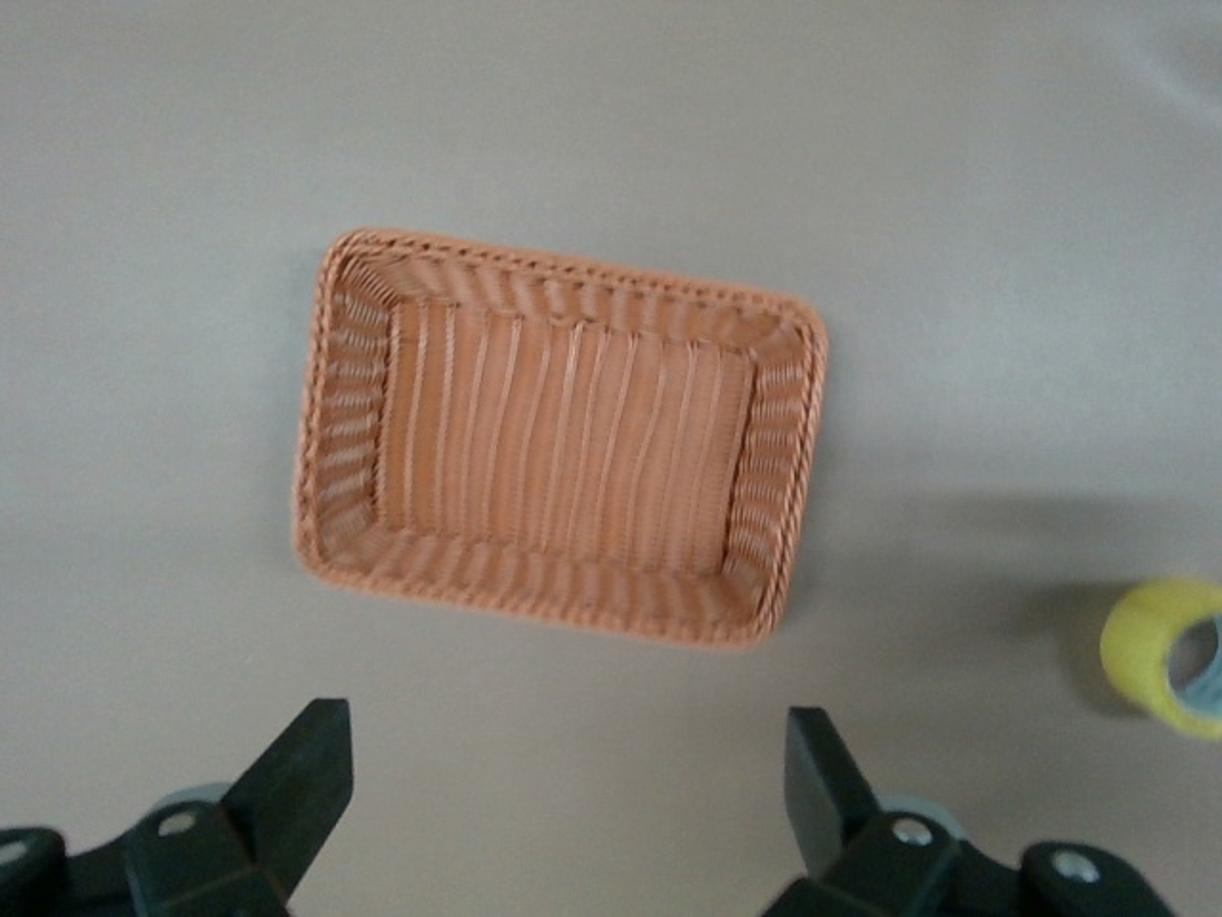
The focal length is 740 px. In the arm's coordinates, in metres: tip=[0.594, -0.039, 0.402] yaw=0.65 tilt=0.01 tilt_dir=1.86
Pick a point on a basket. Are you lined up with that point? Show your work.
Basket: at (554, 440)
Going straight down, the gripper lands at: (601, 510)
Gap right in the picture ~ -0.034 m
Gap up in the picture ~ 0.053 m
Picture right, in the arm's axes = (cos(yaw), sin(yaw)) = (cos(0.65), sin(0.65)) = (0.796, 0.605)
Picture up, in the arm's axes = (-sin(yaw), cos(yaw)) = (-0.605, 0.796)
Move = gap right * picture right + gap up * picture up = -0.034 * (0.796, 0.605) + 0.053 * (-0.605, 0.796) = (-0.059, 0.022) m
Target = tip + move = (0.594, -0.039) + (-0.059, 0.022) = (0.535, -0.017) m
Distance to move = sqrt((-0.059)**2 + 0.022**2) = 0.063 m
Lined up (within 0.02 m)? 0.063 >= 0.02, so no
